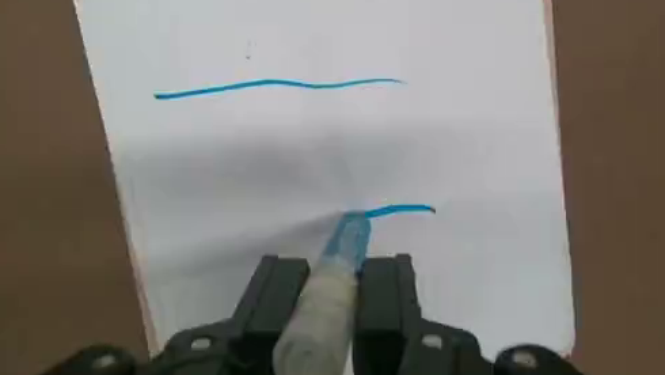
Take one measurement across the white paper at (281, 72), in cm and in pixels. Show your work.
Actual span: about 21.9 cm
Endpoints: (95, 86), (550, 52)
Span in pixels = sqrt((550 - 95)^2 + (86 - 52)^2) = 456 px
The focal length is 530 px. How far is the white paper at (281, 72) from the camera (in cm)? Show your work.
Depth = focal length * actual span / span in pixels = 530 * 21.9 / 456 = 25.5 cm
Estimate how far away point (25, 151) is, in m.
0.231
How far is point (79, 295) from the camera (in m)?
0.243
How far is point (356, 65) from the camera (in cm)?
25.2
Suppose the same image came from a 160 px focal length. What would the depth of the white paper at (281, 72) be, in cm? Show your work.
Depth = focal length * actual span / span in pixels = 160 * 21.9 / 456 = 7.7 cm
